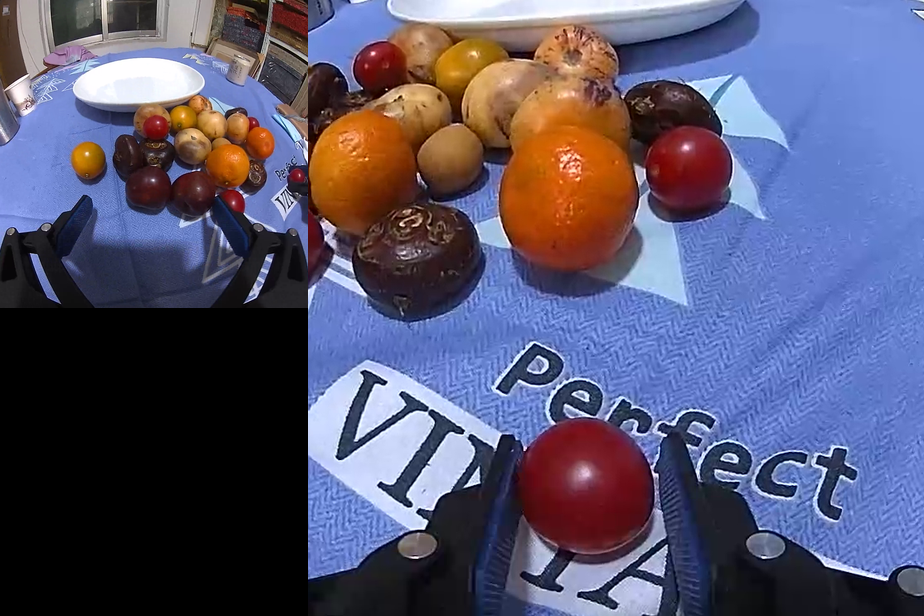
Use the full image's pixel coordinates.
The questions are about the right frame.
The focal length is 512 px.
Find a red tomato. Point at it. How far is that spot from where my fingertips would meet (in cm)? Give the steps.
Where the fingertips would meet: at (597, 462), depth ~ 12.9 cm
Red tomato: at (585, 483), depth ~ 10.1 cm
Ahead = object depth - fingertip depth = 10.1 - 12.9 = -2.8 cm
Right of the fingertips ~ -0.3 cm
Down from the fingertips ~ -0.3 cm
Total distance = sqrt(ahead**2 + right**2 + down**2) = sqrt((-2.8)**2 + (-0.3)**2 + (-0.3)**2) = 2.8 cm
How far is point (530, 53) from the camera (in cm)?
25.4
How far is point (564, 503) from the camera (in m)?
0.101
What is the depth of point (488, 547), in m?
0.079
